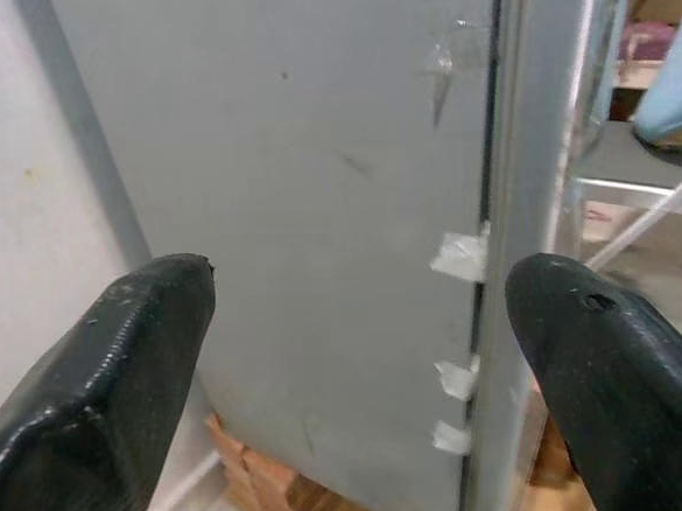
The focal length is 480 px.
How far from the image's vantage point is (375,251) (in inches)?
14.41

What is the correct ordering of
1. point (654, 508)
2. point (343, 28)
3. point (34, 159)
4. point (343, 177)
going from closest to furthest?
point (654, 508) < point (343, 28) < point (343, 177) < point (34, 159)

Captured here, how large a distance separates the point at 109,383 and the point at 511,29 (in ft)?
0.817

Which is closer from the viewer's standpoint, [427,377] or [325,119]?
[325,119]

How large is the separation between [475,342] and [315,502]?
0.512 meters

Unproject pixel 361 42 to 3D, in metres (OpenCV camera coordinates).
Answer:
(0.012, -0.126, 0.281)

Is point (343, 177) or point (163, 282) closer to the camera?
point (163, 282)

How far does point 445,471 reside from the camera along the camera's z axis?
0.480 meters

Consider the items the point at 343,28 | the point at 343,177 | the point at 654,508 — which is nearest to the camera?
the point at 654,508

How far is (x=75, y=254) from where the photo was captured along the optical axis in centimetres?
58.1

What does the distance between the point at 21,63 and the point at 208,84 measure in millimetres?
258

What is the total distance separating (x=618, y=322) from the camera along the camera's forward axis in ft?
0.232

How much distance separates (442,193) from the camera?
12.02 inches

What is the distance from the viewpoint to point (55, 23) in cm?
44.4

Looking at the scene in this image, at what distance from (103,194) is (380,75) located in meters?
0.438

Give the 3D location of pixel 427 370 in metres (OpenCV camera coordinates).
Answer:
(0.074, 0.098, 0.408)

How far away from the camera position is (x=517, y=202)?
11.44 inches

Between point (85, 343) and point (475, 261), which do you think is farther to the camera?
point (475, 261)

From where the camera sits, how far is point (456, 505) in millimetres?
510

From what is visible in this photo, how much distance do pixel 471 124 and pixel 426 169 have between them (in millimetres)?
42

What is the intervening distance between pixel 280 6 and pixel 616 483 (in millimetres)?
309

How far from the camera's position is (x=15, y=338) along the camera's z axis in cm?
54.9

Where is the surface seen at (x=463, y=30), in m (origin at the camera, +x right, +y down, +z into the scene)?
(0.064, -0.117, 0.247)
